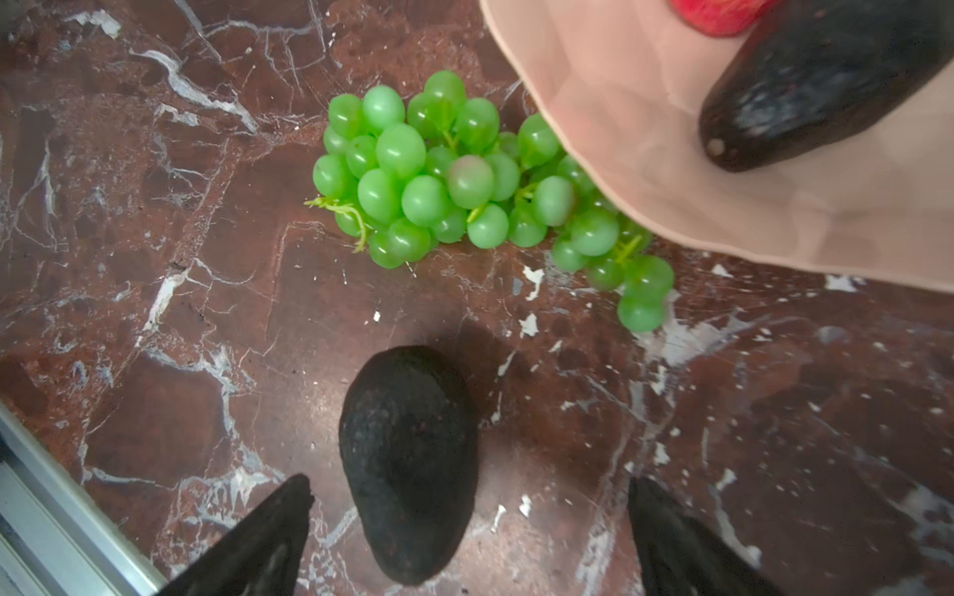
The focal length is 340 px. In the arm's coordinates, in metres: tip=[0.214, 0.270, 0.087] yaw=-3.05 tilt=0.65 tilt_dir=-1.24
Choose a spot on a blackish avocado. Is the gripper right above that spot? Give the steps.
Blackish avocado: at (833, 60)
Going straight down, the gripper lands at: (479, 451)
Error right in the picture ~ 0.129 m
Error up in the picture ~ 0.131 m
Picture right, in the arm's axes = (cos(yaw), sin(yaw)) = (cos(-3.05), sin(-3.05)) = (-0.996, -0.091)
Picture up, in the arm's axes = (-sin(yaw), cos(yaw)) = (0.091, -0.996)
Move = error right * picture right + error up * picture up = 0.129 * (-0.996, -0.091) + 0.131 * (0.091, -0.996) = (-0.117, -0.142) m
Target = tip + move = (0.214, 0.270) + (-0.117, -0.142) = (0.097, 0.128) m
Distance to move = sqrt((-0.117)**2 + (-0.142)**2) = 0.184 m
Lined up (within 0.02 m)? 0.184 >= 0.02, so no
